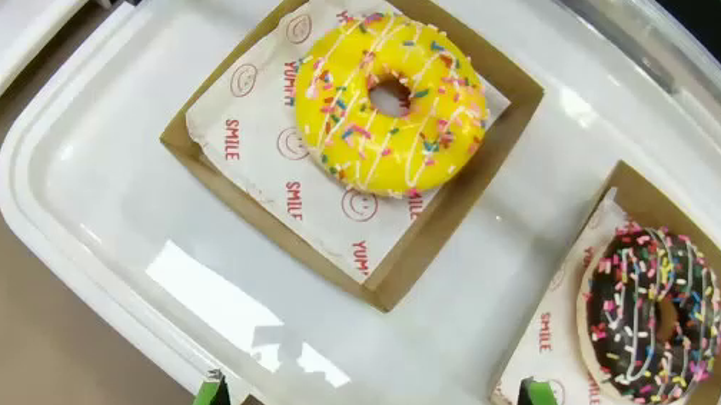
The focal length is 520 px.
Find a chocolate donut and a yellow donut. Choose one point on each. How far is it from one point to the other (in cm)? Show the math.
Chocolate donut: pixel (648, 274), depth ≈ 22.7 cm
Yellow donut: pixel (378, 152), depth ≈ 22.6 cm
Gap in the image plane ≈ 14.6 cm
Depth gap = 22.7 − 22.6 = 0.1 cm
Distance = √(gap in the image plane² + depth gap²) = √(14.6² + 0.1²) = 14.6 cm
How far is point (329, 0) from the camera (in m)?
0.26
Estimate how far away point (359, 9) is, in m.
0.26
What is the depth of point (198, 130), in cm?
23.9
